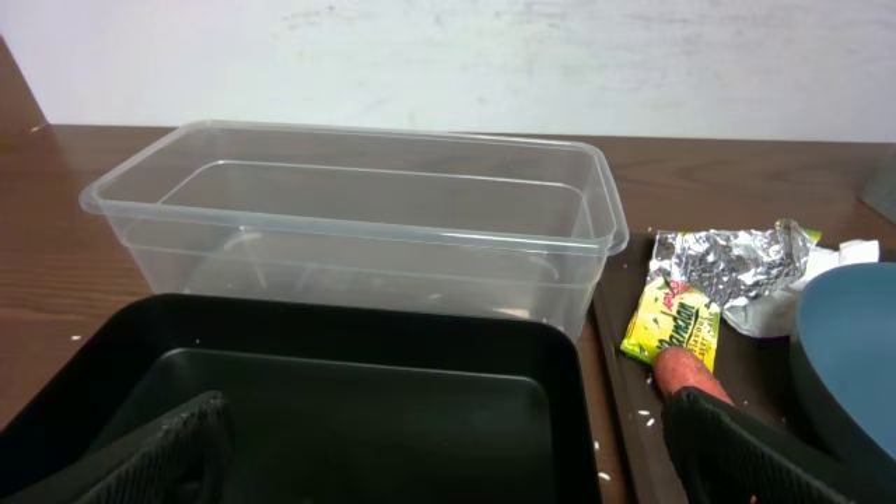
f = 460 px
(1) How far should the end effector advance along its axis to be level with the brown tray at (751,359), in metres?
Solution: about 0.162m
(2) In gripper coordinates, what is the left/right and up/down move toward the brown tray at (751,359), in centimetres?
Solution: 19.5cm to the right, 11.9cm down
